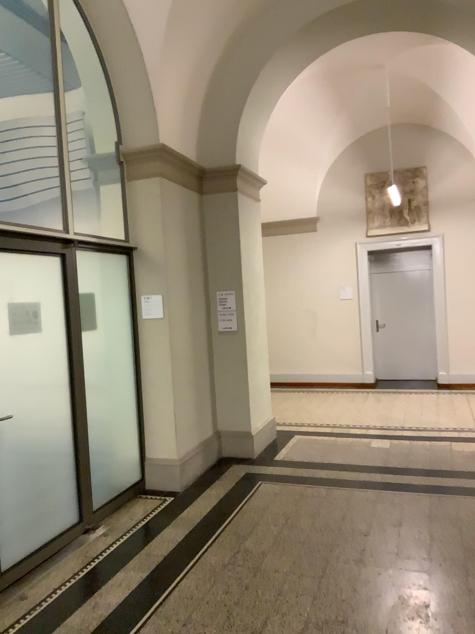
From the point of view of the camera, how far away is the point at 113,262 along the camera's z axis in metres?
4.49

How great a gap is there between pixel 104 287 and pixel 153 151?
1.33 m

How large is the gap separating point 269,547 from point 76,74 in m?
4.11

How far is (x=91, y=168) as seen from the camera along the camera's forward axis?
4.84 m

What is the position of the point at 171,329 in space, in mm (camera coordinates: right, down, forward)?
(-591, 174, 4750)

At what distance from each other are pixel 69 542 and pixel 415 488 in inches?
108

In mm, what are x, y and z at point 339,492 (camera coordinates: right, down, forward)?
(842, 1500, 4340)

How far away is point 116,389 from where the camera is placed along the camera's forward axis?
447cm

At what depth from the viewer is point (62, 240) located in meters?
3.80

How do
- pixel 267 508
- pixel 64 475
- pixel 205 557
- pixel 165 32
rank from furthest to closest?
pixel 165 32 > pixel 267 508 > pixel 64 475 > pixel 205 557

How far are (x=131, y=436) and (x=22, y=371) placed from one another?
1513 mm

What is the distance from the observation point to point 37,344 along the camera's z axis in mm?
3570

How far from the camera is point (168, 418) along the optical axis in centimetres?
466

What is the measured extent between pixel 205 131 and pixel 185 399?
8.13 feet

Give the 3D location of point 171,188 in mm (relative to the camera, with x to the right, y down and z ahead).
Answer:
(-604, -1119, 4859)

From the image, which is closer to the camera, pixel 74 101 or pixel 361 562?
pixel 361 562

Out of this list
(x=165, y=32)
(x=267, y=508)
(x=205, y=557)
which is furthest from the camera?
(x=165, y=32)

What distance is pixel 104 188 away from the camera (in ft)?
15.8

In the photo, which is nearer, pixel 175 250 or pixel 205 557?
pixel 205 557

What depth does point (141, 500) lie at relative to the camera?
442cm

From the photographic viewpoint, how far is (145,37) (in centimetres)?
437

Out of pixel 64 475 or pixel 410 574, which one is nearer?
pixel 410 574

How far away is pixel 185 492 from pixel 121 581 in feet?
4.52
